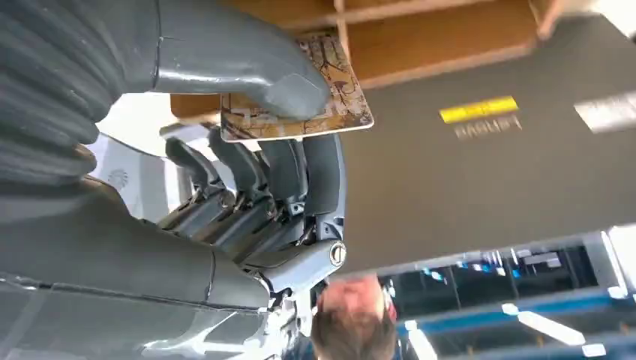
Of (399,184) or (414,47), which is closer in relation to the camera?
(414,47)

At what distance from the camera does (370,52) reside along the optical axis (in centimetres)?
17.1

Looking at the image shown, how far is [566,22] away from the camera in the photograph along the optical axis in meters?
0.366

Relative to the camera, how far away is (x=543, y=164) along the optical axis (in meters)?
0.286

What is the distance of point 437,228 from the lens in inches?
10.78

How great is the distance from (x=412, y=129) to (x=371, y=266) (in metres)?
0.149

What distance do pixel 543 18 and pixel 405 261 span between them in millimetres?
185

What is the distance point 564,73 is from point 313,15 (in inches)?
12.47

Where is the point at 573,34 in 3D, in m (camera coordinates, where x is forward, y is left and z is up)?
(0.356, -0.282, 0.165)

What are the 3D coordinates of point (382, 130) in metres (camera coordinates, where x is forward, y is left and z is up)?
(0.337, -0.067, 0.055)

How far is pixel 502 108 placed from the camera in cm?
32.4

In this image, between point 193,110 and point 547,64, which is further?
point 547,64

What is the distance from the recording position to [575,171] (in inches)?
10.91

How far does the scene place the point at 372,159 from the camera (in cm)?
32.1

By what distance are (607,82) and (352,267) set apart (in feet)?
1.020

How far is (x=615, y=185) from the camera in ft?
0.870

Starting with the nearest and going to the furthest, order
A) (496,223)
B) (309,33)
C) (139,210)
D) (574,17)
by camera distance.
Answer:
(309,33), (496,223), (574,17), (139,210)

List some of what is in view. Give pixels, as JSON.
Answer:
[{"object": "card", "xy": [343, 100]}]
